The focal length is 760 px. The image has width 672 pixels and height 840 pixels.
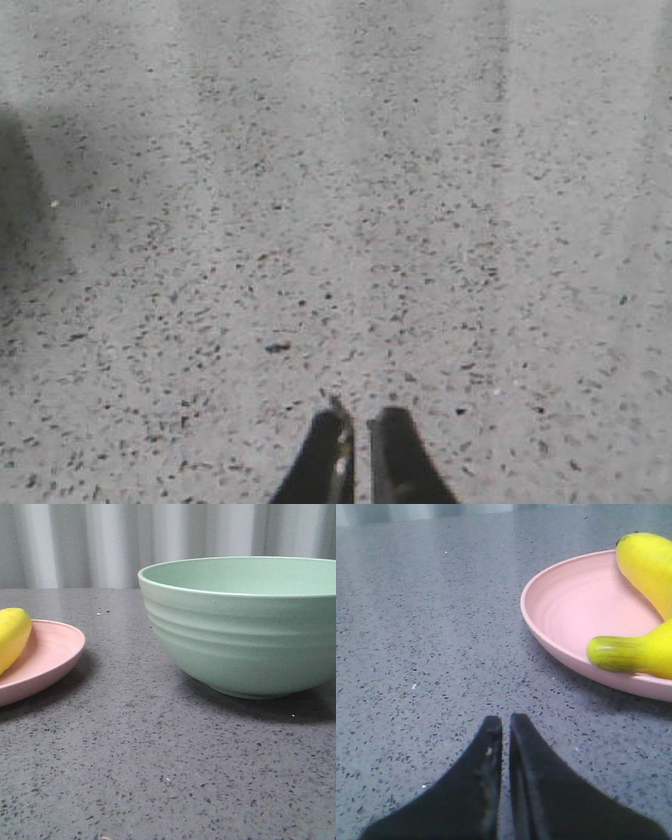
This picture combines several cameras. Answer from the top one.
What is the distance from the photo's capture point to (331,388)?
0.180 meters

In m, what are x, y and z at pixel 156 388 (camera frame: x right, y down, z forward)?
(-0.044, 0.033, 0.186)

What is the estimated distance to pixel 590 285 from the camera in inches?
7.89

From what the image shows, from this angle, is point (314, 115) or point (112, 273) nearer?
point (112, 273)

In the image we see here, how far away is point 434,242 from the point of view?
223mm

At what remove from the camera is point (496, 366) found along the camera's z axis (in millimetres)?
180

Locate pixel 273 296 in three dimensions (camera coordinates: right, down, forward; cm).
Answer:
(-1.7, 1.2, 21.0)

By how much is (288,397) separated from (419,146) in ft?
0.405

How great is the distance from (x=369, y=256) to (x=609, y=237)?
69 millimetres

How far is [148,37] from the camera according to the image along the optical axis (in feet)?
1.250

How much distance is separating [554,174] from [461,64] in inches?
3.80

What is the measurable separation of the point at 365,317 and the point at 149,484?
2.68 inches

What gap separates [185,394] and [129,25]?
272 millimetres

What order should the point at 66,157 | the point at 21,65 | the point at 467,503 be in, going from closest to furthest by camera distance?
the point at 467,503 < the point at 66,157 < the point at 21,65

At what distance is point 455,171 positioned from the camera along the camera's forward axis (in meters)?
0.254

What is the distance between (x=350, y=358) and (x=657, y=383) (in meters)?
0.071

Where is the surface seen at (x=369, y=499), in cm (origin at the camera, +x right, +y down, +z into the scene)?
(0.4, 2.9, 8.8)

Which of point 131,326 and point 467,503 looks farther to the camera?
point 131,326

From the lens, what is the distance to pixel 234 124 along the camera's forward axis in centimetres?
29.7

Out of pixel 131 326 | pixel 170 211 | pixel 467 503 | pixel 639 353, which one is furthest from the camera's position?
pixel 170 211

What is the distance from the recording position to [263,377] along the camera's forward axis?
18.5cm

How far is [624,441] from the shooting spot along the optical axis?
0.159 m

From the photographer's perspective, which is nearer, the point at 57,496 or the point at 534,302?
the point at 57,496
